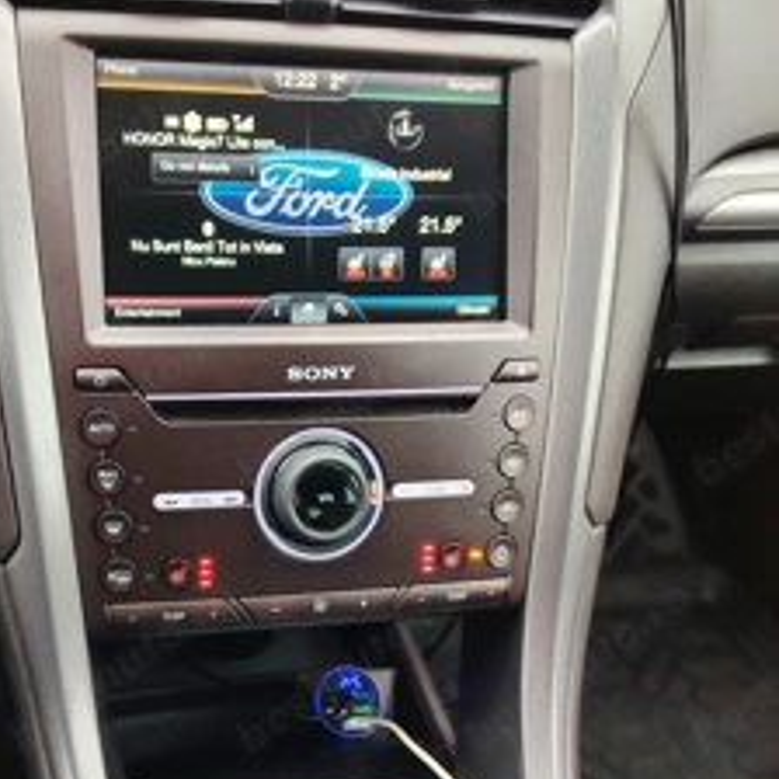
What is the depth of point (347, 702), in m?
0.468
